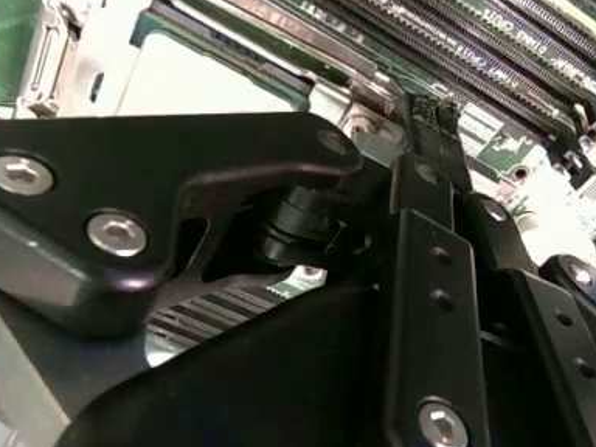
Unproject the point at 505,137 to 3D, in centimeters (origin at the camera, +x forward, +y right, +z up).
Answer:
(15.4, 5.3, 2.2)

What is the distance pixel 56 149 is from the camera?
84 millimetres

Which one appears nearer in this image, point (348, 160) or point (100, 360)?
point (100, 360)

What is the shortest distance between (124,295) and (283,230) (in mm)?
46

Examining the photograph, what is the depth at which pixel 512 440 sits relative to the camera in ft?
0.257

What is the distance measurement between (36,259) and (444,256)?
58 mm

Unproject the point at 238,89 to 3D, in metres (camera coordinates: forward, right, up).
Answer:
(0.149, -0.014, 0.031)

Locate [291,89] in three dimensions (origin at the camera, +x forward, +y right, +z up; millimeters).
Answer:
(150, -1, 32)

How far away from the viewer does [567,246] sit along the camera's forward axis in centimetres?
17.1

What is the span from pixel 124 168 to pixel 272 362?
34 millimetres

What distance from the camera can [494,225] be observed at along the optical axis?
0.122 m

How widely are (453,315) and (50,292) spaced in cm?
5.1

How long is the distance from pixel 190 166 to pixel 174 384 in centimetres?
3.7

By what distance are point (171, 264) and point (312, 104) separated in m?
0.080

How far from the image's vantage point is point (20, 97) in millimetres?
160

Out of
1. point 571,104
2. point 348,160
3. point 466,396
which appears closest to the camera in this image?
point 466,396

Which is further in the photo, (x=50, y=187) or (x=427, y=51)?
(x=427, y=51)

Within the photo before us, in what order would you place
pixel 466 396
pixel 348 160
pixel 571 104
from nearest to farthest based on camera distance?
pixel 466 396, pixel 348 160, pixel 571 104

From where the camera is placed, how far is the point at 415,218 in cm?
10.1

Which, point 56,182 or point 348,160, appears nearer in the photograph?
point 56,182

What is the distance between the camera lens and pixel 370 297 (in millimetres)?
92

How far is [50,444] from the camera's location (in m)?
0.068

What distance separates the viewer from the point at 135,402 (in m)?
0.063
